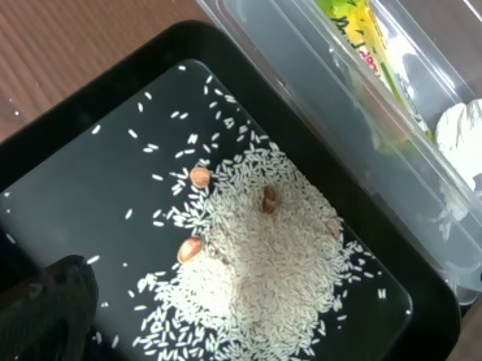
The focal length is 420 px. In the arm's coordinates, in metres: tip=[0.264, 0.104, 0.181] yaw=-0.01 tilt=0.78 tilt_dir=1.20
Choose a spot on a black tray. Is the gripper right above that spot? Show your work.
Black tray: pixel (63, 178)
Where the gripper would land: (187, 256)
Gap right in the image ≈ -0.079 m
Gap up in the image ≈ 0.046 m
Image right, in the arm's axes = (cos(yaw), sin(yaw)) = (cos(-0.01), sin(-0.01)) = (1.000, -0.010)
Image up, in the arm's axes = (-sin(yaw), cos(yaw)) = (0.010, 1.000)
Move = gap right × image right + gap up × image up = -0.079 × (1.000, -0.010) + 0.046 × (0.010, 1.000) = (-0.079, 0.047) m
New position = tip + move = (0.264, 0.104) + (-0.079, 0.047) = (0.185, 0.151) m
Distance to move = √((-0.079)² + 0.047²) = 0.092 m
Lined up (within 0.02 m)? 0.092 ≥ 0.02, so no
